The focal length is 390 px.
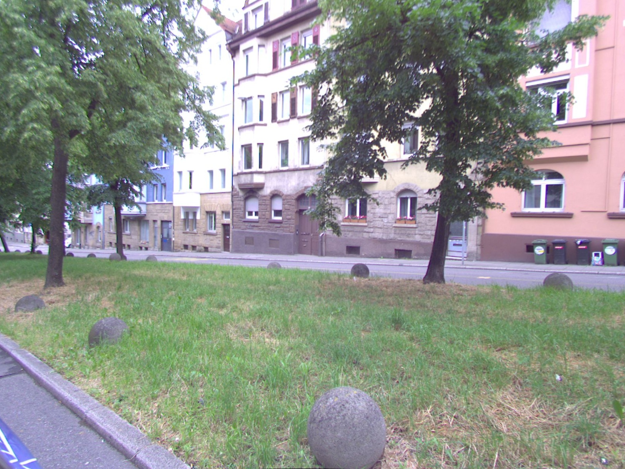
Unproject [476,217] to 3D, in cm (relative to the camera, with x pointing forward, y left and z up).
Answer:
(662, -275, 28)

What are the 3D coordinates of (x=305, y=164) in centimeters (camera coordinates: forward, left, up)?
(2460, 44, 431)

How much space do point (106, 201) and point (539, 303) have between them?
17367 millimetres

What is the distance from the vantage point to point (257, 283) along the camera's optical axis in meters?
8.74

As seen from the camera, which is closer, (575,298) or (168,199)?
(575,298)

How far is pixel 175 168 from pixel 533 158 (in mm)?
30189

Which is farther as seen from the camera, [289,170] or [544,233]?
[289,170]

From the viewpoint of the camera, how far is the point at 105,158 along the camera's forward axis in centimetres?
982

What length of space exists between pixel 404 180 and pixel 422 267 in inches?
200

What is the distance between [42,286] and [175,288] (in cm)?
379

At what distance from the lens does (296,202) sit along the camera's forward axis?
24.7m

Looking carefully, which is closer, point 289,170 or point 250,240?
point 289,170

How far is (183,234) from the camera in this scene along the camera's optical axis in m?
33.4

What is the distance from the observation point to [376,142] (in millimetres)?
7148

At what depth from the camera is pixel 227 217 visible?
3024cm

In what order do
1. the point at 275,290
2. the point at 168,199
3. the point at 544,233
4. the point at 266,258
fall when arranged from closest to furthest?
the point at 275,290 < the point at 544,233 < the point at 266,258 < the point at 168,199

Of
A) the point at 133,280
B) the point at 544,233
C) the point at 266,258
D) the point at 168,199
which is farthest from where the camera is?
the point at 168,199

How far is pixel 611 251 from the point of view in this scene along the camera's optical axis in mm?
13688

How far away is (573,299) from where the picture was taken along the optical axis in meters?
6.01

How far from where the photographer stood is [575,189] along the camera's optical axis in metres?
14.9

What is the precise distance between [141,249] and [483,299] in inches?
1501

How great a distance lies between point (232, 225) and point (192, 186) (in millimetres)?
5522

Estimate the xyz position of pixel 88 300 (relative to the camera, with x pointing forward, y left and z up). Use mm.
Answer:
(7630, 4436, -1270)
